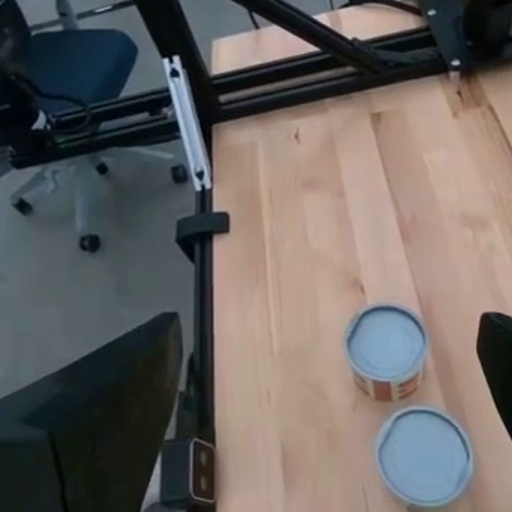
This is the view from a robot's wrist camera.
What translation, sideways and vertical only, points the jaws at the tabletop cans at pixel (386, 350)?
Jog 6.1 cm right and 14.9 cm down.

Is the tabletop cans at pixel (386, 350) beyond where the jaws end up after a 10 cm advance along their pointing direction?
Yes.

